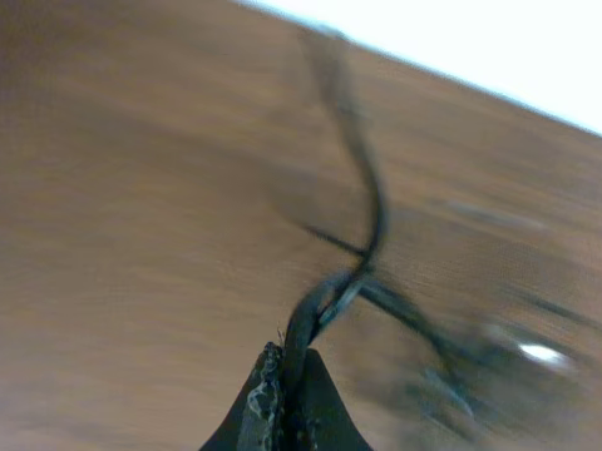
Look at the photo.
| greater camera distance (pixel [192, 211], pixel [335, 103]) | Pixel [335, 103] |
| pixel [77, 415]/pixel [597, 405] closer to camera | Pixel [77, 415] |
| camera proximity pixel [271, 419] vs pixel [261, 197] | Pixel [271, 419] |
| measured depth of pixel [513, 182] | 40.7 centimetres |
